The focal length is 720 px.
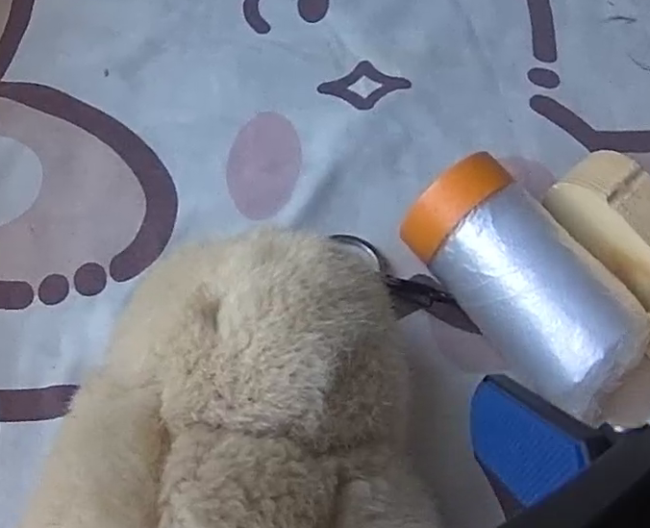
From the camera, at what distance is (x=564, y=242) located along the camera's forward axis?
229 millimetres

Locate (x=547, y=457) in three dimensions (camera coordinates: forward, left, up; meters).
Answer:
(0.113, -0.038, -0.032)

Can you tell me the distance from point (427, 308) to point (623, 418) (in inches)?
3.29

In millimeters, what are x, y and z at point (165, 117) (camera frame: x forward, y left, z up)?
(284, 65, 60)

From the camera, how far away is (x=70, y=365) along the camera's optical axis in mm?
236

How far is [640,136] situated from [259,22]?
18.0 centimetres

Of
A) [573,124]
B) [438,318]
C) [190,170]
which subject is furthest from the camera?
[573,124]

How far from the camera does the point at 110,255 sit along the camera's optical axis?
25.6cm

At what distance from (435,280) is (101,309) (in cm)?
12.0

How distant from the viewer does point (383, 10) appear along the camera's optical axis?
0.318m

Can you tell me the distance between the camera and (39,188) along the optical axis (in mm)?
267

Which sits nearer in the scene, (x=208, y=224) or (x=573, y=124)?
(x=208, y=224)

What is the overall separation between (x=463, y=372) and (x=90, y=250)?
5.59 inches

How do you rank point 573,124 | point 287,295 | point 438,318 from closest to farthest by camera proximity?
point 287,295 → point 438,318 → point 573,124

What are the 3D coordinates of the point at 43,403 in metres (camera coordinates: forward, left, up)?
(0.230, 0.095, -0.049)

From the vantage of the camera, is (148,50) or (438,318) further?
(148,50)

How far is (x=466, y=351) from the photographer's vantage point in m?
0.248

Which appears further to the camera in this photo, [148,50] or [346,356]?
[148,50]

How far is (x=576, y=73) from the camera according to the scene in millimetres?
309

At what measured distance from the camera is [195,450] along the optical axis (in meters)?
0.155

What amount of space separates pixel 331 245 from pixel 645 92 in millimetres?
207

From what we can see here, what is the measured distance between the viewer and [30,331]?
0.242m

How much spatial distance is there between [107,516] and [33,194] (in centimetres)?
15.9
